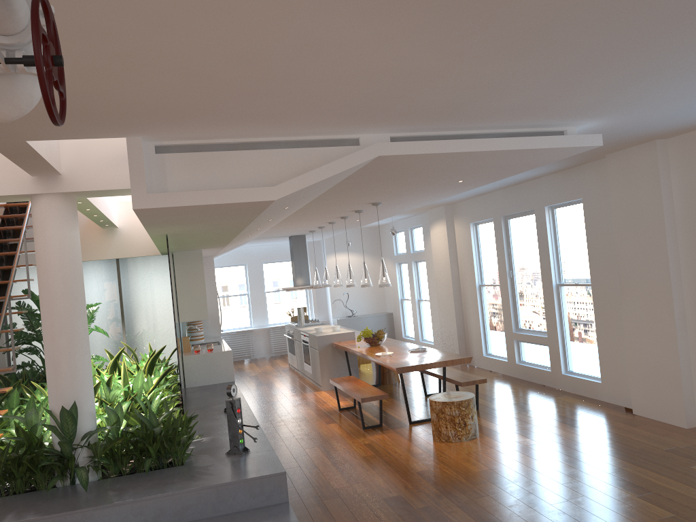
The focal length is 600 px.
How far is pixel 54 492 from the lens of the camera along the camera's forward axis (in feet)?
14.4

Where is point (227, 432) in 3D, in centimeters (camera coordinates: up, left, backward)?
(-161, 113, -564)

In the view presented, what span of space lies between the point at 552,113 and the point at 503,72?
119 centimetres

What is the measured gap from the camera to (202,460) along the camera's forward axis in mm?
4822

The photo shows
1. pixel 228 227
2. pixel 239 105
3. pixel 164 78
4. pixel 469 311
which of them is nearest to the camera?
pixel 164 78

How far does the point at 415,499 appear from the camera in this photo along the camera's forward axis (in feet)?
14.9

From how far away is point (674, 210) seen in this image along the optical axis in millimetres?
5658

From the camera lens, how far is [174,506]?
413cm

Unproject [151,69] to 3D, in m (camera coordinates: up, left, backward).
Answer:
(0.82, 0.84, -2.58)

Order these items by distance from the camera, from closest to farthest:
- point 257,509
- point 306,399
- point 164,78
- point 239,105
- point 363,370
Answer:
point 164,78
point 239,105
point 257,509
point 306,399
point 363,370

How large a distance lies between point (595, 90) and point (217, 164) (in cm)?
240

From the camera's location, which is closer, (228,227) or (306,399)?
(228,227)

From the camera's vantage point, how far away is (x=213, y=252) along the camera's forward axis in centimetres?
960

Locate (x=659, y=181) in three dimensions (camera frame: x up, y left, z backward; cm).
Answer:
(74, -292, -564)

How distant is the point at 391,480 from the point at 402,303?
26.9 feet

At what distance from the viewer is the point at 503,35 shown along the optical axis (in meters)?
2.58

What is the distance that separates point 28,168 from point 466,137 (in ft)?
10.3

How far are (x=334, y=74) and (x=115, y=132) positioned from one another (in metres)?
1.47

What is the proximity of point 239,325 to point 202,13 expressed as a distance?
12.0 metres

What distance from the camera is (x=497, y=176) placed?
227 inches

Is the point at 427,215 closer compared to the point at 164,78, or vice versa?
the point at 164,78

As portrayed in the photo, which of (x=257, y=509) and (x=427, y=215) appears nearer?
(x=257, y=509)

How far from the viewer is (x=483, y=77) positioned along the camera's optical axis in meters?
3.16
